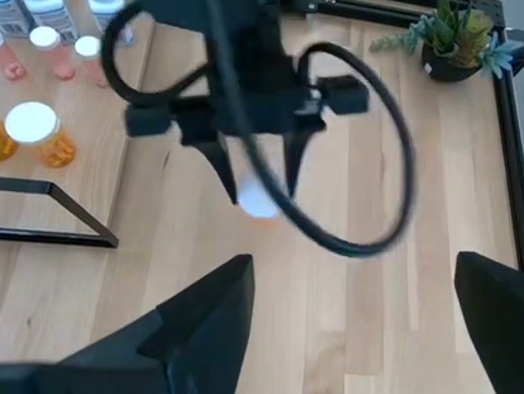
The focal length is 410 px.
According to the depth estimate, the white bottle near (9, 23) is 47.1 cm from the camera.
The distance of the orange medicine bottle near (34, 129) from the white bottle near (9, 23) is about 17.7 cm.
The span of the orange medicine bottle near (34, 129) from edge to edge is 3.8 cm.
